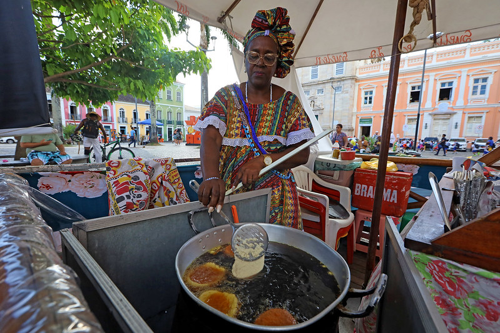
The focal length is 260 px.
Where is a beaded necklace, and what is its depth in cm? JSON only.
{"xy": [253, 135], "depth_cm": 112.1}
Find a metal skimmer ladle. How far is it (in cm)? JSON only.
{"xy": [244, 236], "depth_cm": 89.5}
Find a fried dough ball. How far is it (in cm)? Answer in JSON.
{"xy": [221, 302], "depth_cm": 71.9}
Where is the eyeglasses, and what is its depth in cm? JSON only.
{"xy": [265, 58], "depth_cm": 107.6}
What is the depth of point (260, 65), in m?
1.08
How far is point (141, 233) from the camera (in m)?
0.84
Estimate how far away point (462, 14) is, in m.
2.06
